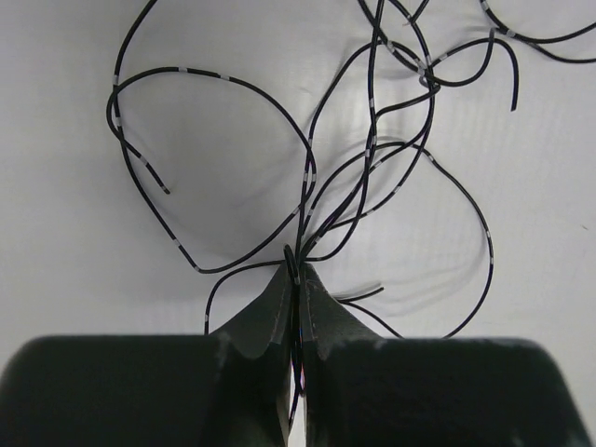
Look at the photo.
range point (339, 72) to point (216, 250) (metres) = 0.08
estimated 3D distance, point (265, 340) to point (222, 166) (metres) = 0.08
point (339, 72) distance to camera (metres) = 0.12
